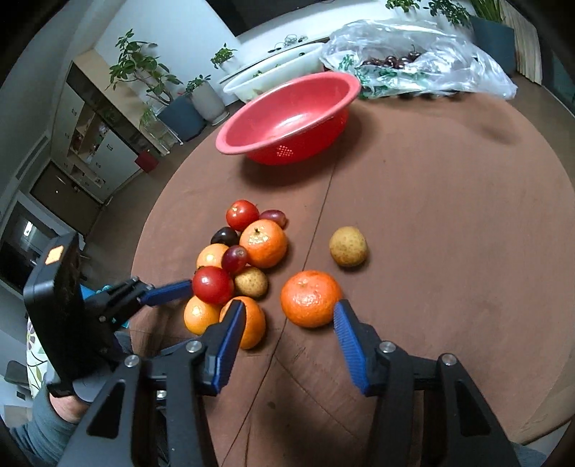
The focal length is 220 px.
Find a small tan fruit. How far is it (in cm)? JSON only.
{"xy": [348, 245], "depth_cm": 13.4}
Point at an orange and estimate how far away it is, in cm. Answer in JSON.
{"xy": [310, 295], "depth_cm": 12.9}
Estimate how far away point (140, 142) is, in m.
2.357
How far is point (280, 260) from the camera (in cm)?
18.1
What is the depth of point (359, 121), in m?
0.228
